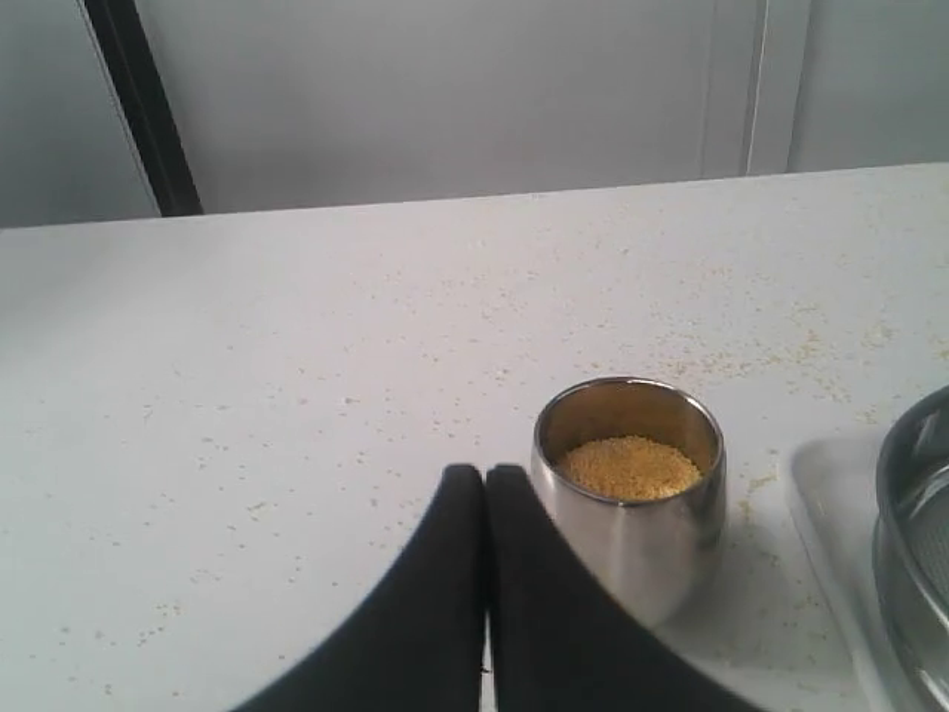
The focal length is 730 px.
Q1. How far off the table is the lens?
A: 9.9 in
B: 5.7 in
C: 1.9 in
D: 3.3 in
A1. A: 9.9 in

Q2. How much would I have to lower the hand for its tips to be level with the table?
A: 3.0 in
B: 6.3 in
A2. B: 6.3 in

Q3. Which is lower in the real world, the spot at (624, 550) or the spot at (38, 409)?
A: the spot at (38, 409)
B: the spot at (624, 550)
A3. A: the spot at (38, 409)

